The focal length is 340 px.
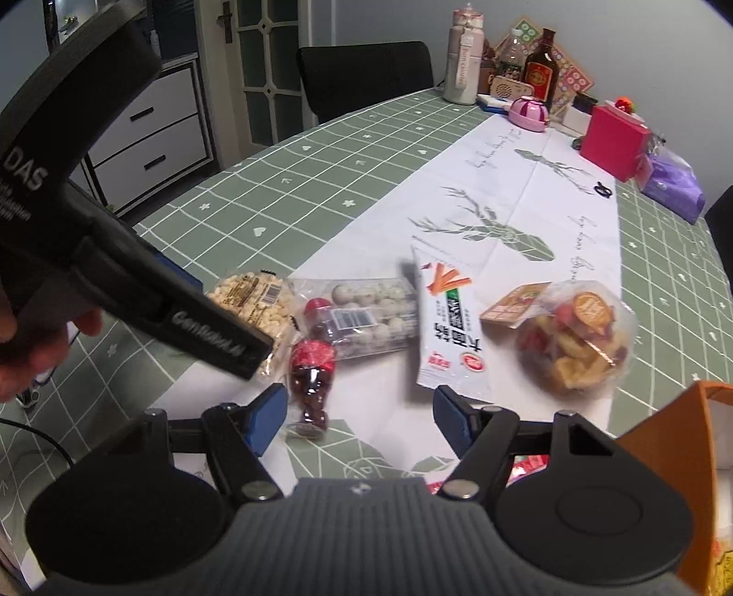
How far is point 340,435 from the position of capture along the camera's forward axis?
0.207 meters

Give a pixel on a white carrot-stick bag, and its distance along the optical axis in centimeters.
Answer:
[451,321], 24.1 centimeters

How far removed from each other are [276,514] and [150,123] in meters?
1.956

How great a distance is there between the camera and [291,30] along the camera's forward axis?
3.579ft

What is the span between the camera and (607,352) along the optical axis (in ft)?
0.626

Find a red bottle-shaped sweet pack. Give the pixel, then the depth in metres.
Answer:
(312, 381), 0.206 metres

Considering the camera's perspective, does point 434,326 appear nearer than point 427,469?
No

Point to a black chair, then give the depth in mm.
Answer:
(367, 78), 653 mm

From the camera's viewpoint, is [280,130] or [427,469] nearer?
[427,469]

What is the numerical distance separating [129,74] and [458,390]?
0.755 feet

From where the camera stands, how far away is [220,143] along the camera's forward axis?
1703 millimetres

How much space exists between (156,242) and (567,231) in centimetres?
48.3

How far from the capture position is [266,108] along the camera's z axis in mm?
1495

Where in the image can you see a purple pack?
[674, 184]

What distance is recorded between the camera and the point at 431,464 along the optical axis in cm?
19.5

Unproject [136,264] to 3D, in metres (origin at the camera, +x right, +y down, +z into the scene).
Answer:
(-0.064, -0.013, 0.082)

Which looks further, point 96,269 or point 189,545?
point 96,269

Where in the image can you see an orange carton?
(678, 449)

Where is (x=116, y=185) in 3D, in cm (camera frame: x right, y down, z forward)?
(-128.3, -64.7, 136.5)

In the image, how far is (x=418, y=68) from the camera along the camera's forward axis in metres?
0.733

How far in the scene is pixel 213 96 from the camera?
147.8cm

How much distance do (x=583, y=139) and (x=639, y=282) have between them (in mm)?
434

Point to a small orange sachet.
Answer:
(513, 305)
